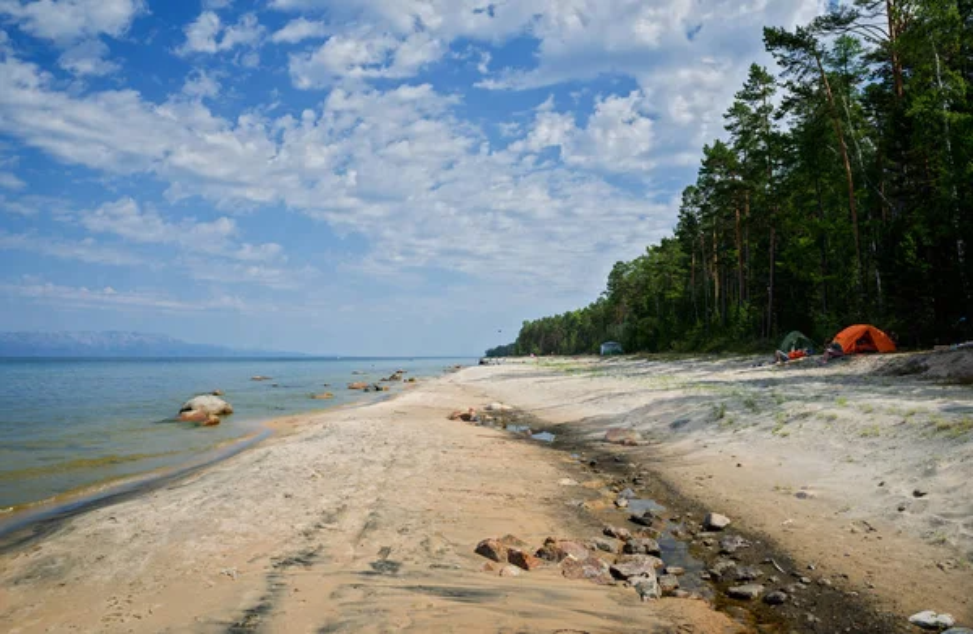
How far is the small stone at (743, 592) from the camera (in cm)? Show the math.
Endpoints: (726, 592), (762, 592)
Actual size: about 38.9 cm
Apparent size = 762 - 726 = 36 px
Focal length: about 500 px
Distance from the camera = focal length * actual size / apparent size = 500 * 38.9 / 36 = 540.3 cm
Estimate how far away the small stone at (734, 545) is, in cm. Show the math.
Endpoints: (719, 544), (748, 544)
Actual size: about 38.6 cm
Apparent size = 748 - 719 = 29 px
Distance from the camera = focal length * actual size / apparent size = 500 * 38.6 / 29 = 665.5 cm
